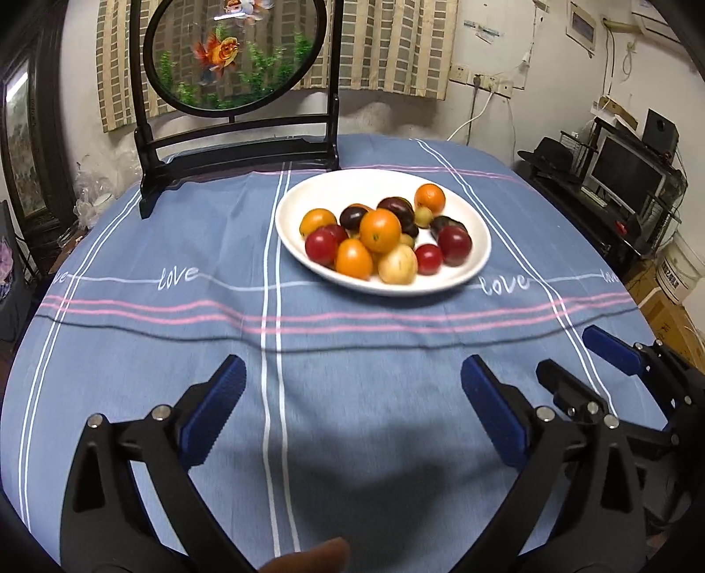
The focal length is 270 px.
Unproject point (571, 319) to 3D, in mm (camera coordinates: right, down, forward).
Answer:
(256, 47, 237)

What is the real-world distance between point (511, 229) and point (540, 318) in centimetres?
16.3

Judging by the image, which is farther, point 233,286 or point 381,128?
point 381,128

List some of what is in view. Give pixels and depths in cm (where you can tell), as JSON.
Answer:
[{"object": "white plate", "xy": [441, 185]}, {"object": "monitor", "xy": [626, 176]}, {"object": "blue tablecloth", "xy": [176, 344], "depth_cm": 20.3}, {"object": "pale yellow fruit", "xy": [398, 265], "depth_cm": 24.0}, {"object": "black framed round goldfish screen", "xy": [234, 53]}]

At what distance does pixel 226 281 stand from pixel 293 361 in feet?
0.384

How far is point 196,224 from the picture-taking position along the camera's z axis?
1.064 feet

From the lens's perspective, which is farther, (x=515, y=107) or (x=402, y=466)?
(x=515, y=107)

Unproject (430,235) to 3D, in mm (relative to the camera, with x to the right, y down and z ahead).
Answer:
(100, -57, 331)

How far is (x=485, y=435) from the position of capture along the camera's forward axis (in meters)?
0.165

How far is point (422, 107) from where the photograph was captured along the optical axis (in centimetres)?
95.1

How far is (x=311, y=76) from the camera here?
31.77 inches

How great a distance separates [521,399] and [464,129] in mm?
1259

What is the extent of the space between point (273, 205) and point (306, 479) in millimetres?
336

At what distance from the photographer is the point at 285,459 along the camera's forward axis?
0.149m

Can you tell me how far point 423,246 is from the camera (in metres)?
0.268

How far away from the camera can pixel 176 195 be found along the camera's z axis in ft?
1.275

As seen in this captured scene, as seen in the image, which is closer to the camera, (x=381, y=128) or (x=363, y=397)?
(x=363, y=397)

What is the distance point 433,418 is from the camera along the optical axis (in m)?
0.179
